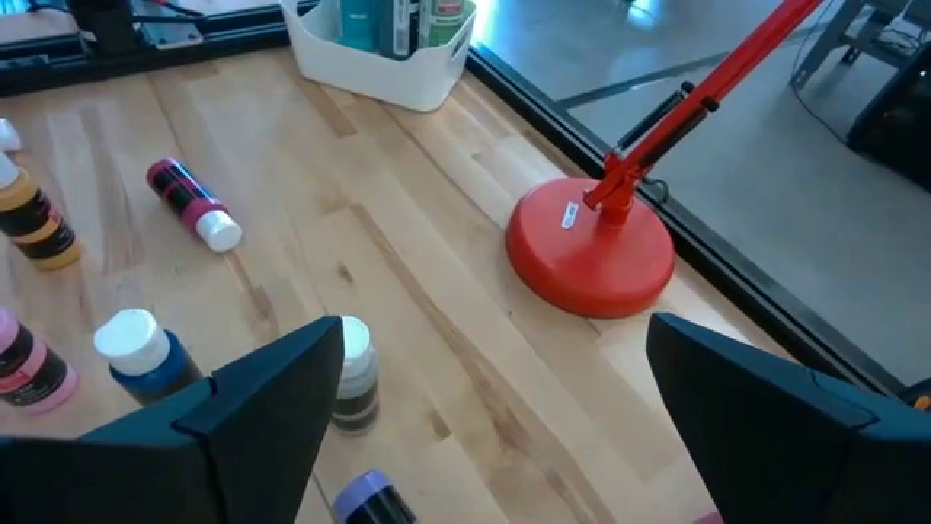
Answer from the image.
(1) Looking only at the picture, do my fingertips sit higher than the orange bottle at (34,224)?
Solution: no
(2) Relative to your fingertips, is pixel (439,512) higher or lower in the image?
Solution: lower
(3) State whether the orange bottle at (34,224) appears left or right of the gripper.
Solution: left
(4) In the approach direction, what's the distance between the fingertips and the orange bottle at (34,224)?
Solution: 217 millimetres
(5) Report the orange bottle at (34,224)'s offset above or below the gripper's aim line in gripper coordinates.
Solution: 38 millimetres down
